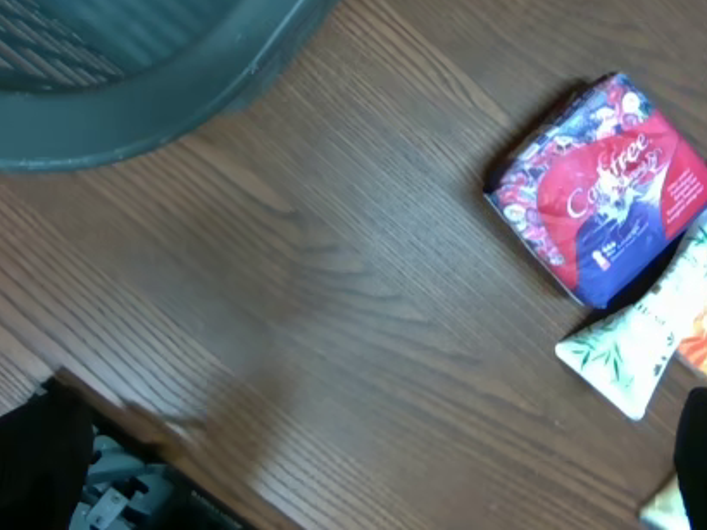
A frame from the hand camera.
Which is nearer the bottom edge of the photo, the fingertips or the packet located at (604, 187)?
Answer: the fingertips
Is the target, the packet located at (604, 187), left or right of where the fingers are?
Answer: right
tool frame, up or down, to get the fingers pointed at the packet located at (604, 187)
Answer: down
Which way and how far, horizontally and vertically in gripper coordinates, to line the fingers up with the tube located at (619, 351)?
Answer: right by 177 millimeters; down by 190 millimeters
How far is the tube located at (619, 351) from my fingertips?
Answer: 361 millimeters
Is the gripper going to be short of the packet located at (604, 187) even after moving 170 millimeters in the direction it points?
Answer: yes
